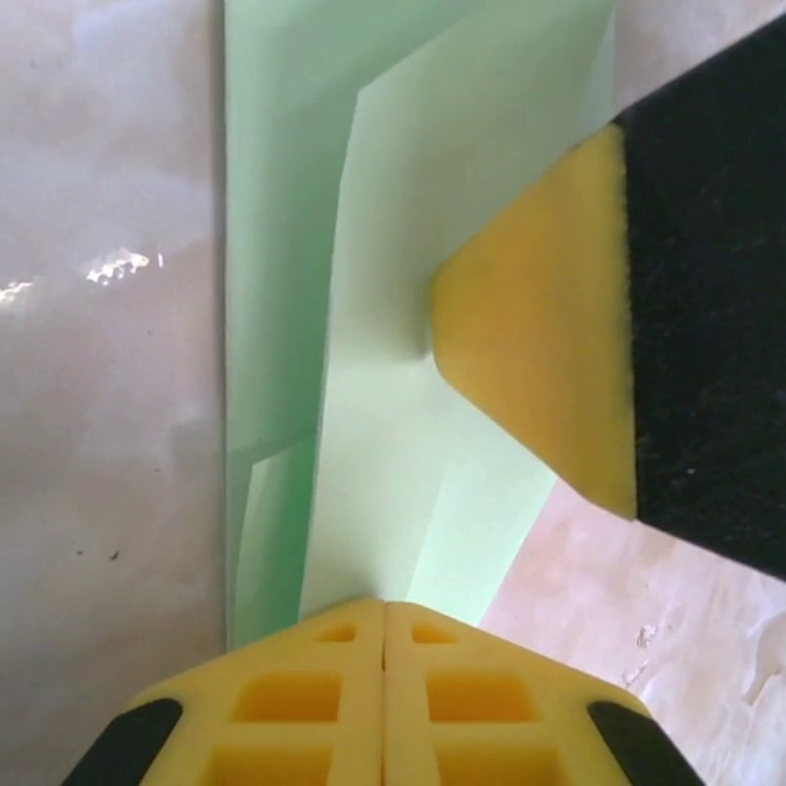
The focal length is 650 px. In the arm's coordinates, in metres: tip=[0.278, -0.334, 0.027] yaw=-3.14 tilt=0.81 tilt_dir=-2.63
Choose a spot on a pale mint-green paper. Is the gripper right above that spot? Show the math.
Pale mint-green paper: pixel (459, 99)
Spot straight below the gripper: (341, 610)
Gap right in the picture ≈ 0.026 m
Gap up in the picture ≈ 0.084 m
Picture right, in the arm's axes = (cos(yaw), sin(yaw)) = (cos(-3.14), sin(-3.14)) = (-1.000, -0.002)
Picture up, in the arm's axes = (-sin(yaw), cos(yaw)) = (0.002, -1.000)
Move = gap right × picture right + gap up × picture up = 0.026 × (-1.000, -0.002) + 0.084 × (0.002, -1.000) = (-0.026, -0.084) m
Goal = tip + move = (0.278, -0.334) + (-0.026, -0.084) = (0.252, -0.418) m
Length of the move = √((-0.026)² + (-0.084)²) = 0.088 m
Lined up (within 0.02 m)? 0.088 ≥ 0.02, so no
